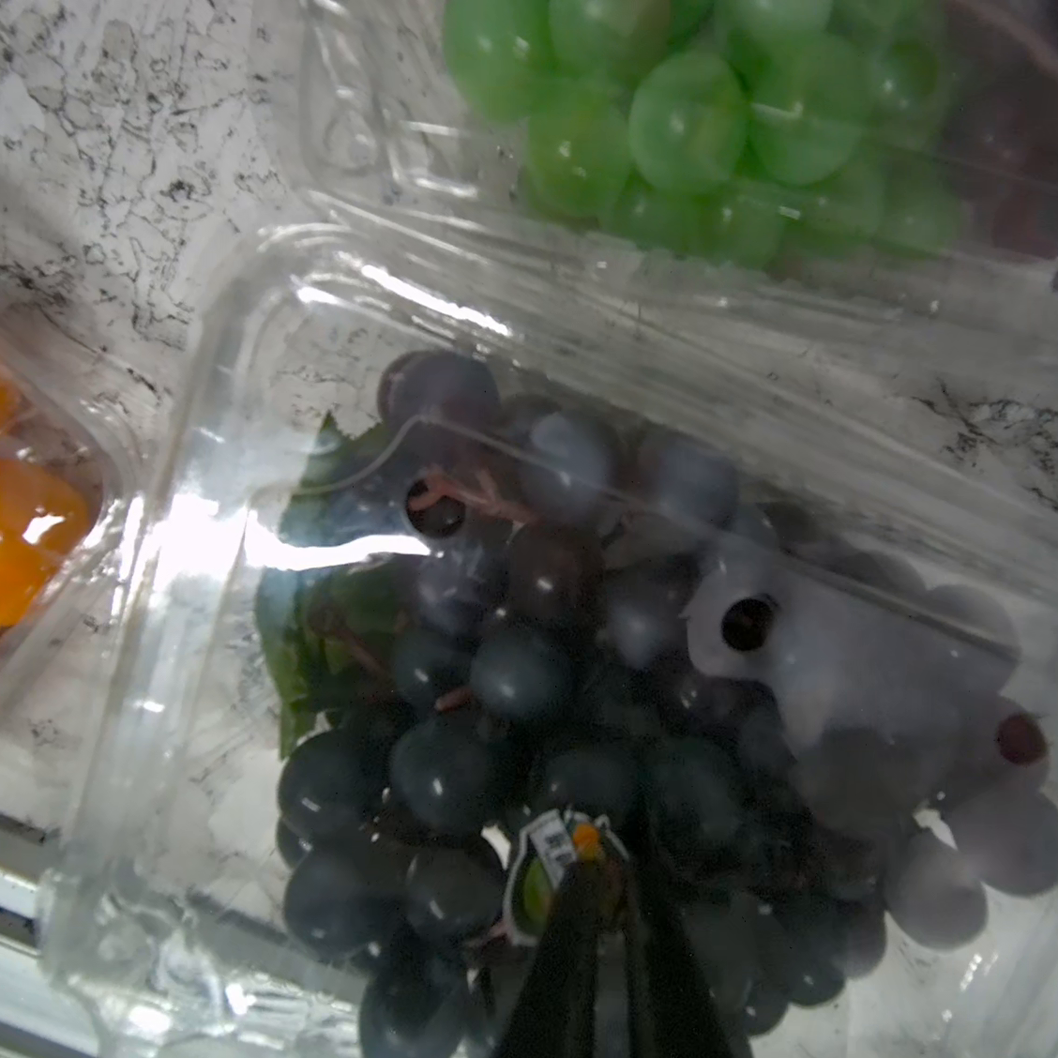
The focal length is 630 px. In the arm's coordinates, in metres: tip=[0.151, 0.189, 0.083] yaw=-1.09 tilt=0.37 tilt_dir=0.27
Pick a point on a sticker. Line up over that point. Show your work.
Sticker: pixel (553, 864)
Where the gripper would land: (595, 717)
Offset right in the picture ≈ -0.010 m
Offset up in the picture ≈ 0.009 m (measured parallel to the ground, though from here the point appears below the landing spot)
Picture right, in the arm's axes = (cos(yaw), sin(yaw)) = (cos(-1.09), sin(-1.09)) = (0.462, -0.887)
Picture up, in the arm's axes = (-sin(yaw), cos(yaw)) = (0.887, 0.462)
Move = offset right · picture right + offset up · picture up = -0.010 · (0.462, -0.887) + 0.009 · (0.887, 0.462) = (0.003, 0.013) m
Target = tip + move = (0.151, 0.189) + (0.003, 0.013) = (0.154, 0.202) m
Distance to move = √(0.003² + 0.013²) = 0.013 m
Lined up already (within 0.02 m)? 0.013 < 0.02, so yes
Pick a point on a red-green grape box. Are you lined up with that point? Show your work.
Red-green grape box: pixel (711, 119)
Where the gripper would land: (595, 717)
Offset right in the picture ≈ 0.014 m
Offset up in the picture ≈ 0.110 m
Picture right, in the arm's axes = (cos(yaw), sin(yaw)) = (cos(-1.09), sin(-1.09)) = (0.462, -0.887)
Picture up, in the arm's axes = (-sin(yaw), cos(yaw)) = (0.887, 0.462)
Move = offset right · picture right + offset up · picture up = 0.014 · (0.462, -0.887) + 0.110 · (0.887, 0.462) = (0.104, 0.038) m
Target = tip + move = (0.151, 0.189) + (0.104, 0.038) = (0.255, 0.227) m
Distance to move = √(0.104² + 0.038²) = 0.111 m
Lined up (within 0.02 m)? 0.111 ≥ 0.02, so no
